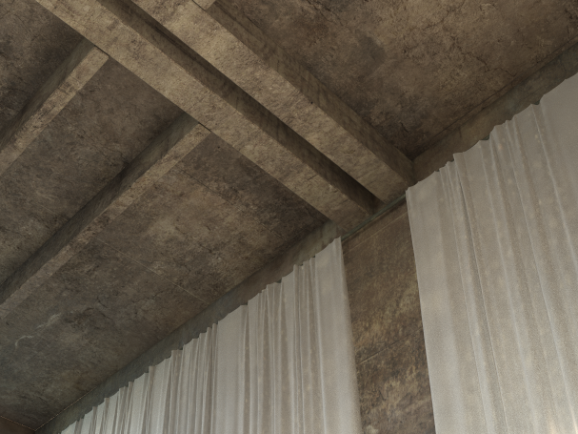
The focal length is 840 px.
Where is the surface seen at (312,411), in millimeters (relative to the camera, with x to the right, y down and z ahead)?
(277, 2244, 9524)

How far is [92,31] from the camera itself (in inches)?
359

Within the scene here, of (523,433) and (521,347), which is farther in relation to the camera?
(521,347)

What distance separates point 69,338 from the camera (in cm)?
1357

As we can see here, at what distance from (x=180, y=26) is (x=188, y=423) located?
530cm

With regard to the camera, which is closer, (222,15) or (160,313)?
(222,15)

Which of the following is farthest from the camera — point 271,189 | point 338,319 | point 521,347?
point 271,189

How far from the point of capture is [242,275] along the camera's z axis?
41.1 ft

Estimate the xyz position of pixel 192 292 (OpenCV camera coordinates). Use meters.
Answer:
(-1.47, 1.15, 12.80)

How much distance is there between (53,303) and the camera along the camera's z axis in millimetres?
12968

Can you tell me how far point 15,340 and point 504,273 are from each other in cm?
849

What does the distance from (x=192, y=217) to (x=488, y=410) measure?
5.48 metres

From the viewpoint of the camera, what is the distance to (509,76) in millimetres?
10184

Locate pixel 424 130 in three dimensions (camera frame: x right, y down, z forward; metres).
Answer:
(1.69, -1.06, 10.71)

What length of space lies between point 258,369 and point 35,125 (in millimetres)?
4007

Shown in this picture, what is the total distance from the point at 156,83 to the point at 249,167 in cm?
198

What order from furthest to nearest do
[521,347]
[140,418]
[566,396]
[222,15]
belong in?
[140,418] > [222,15] > [521,347] > [566,396]

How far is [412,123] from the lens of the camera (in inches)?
419

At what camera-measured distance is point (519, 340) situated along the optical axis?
7838mm

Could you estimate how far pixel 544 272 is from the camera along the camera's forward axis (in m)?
8.06

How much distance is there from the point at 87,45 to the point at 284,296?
400cm

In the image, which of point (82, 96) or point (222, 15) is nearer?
point (222, 15)

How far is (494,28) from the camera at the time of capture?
975 centimetres
